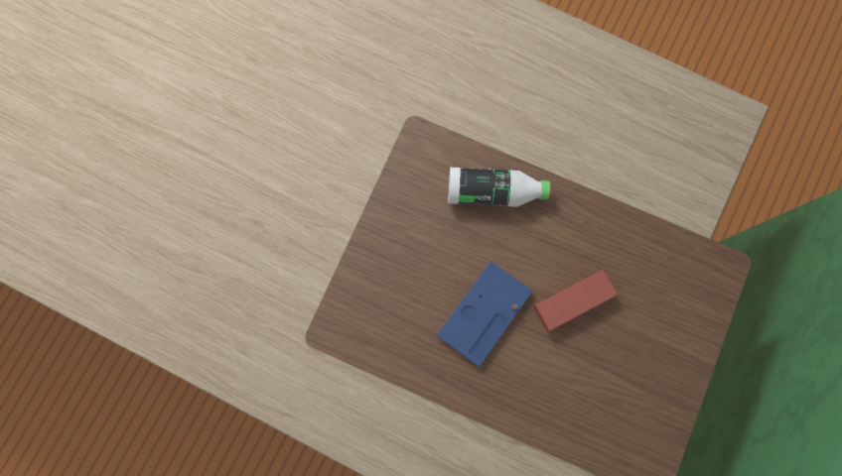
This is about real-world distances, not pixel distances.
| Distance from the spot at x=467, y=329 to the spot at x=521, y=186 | 24.0 cm |
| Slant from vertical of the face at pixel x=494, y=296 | 90° |
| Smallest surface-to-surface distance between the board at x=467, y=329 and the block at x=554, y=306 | 1.5 cm |
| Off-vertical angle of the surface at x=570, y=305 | 90° |
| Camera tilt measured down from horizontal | 79° |
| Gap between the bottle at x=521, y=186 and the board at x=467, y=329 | 8.9 cm |
